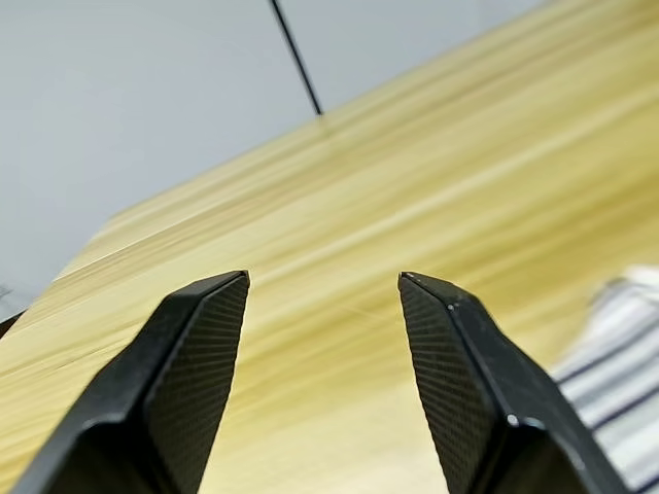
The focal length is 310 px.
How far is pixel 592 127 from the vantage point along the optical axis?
10.16 inches

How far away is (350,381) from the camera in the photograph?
0.561 ft

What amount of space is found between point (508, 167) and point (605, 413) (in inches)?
8.10

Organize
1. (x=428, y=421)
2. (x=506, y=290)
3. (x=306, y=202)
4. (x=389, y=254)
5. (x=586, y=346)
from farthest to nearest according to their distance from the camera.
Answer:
(x=306, y=202) → (x=389, y=254) → (x=506, y=290) → (x=586, y=346) → (x=428, y=421)

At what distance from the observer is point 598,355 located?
0.431ft

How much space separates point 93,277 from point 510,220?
0.584 metres

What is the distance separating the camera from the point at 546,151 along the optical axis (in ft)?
0.846

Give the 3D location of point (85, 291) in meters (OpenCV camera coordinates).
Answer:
(-0.353, 0.040, 0.449)

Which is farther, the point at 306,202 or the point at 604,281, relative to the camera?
the point at 306,202

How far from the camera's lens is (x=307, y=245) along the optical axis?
11.69 inches

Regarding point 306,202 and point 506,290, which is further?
point 306,202

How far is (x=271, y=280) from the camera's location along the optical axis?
27.5 centimetres

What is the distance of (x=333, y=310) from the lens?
0.711ft

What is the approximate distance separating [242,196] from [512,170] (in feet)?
1.338

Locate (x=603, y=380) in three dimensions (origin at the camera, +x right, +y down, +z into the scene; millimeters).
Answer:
(109, 46, 124)

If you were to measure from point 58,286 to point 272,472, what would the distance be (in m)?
0.641

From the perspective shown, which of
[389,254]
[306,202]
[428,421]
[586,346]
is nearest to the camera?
[428,421]

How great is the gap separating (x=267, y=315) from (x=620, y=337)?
0.204 meters

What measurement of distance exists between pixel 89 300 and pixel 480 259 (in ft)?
1.528

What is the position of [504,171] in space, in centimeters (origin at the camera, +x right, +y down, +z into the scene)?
(14.4, -7.7, 26.0)

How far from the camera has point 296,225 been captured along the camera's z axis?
33.8 cm

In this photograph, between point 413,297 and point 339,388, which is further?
point 339,388

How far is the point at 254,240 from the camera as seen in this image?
352mm
